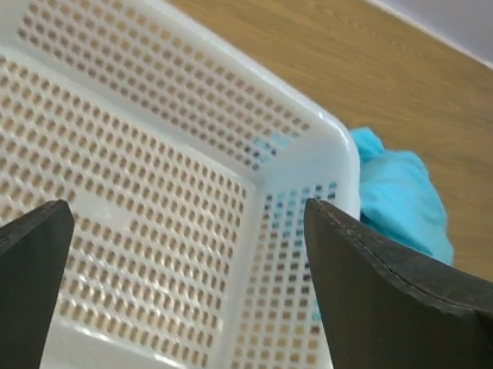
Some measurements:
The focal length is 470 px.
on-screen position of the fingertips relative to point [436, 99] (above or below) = Below
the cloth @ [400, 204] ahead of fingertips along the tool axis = 17 centimeters
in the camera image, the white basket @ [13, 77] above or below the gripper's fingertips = Above
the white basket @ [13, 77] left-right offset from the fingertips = Left by 15 centimeters
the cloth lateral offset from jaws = Right by 20 centimeters
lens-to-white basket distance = 38 centimeters
